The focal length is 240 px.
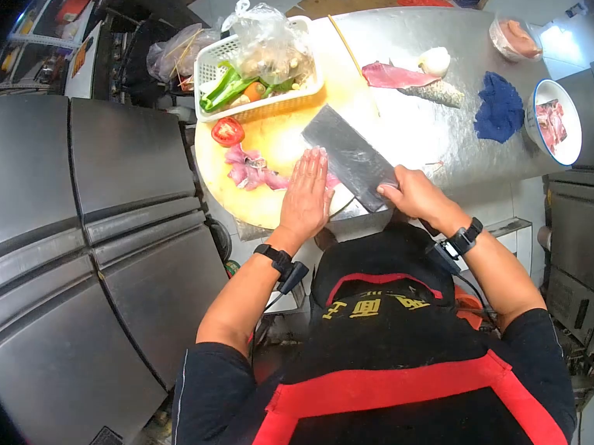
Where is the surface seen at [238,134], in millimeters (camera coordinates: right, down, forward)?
(-127, -186, 474)

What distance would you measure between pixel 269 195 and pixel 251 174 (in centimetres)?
6.0

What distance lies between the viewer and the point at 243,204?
1.704ft

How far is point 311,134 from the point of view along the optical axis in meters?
0.443

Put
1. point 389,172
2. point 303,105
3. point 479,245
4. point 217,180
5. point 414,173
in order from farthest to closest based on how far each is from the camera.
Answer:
point 217,180 > point 303,105 > point 389,172 > point 414,173 > point 479,245

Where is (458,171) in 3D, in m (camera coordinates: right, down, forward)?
(0.350, -0.114, 0.428)

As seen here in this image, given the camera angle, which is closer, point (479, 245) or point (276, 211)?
point (479, 245)

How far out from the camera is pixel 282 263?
417 mm

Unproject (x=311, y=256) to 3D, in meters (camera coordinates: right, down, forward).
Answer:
(0.078, 0.187, 1.311)

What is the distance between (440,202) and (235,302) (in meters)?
0.359

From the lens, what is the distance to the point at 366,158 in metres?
0.413

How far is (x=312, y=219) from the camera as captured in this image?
44.4cm

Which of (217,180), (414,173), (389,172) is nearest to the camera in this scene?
(414,173)

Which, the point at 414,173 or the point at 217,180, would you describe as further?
the point at 217,180

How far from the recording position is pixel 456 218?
1.000 ft

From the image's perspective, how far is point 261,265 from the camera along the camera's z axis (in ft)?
1.313

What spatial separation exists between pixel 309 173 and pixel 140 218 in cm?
78.1

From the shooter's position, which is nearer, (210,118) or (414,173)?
(414,173)

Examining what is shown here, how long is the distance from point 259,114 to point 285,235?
0.265m

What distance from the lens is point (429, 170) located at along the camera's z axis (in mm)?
446

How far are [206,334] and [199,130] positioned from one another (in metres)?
0.448

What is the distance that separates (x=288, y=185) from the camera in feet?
1.578

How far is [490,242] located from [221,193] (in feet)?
1.765
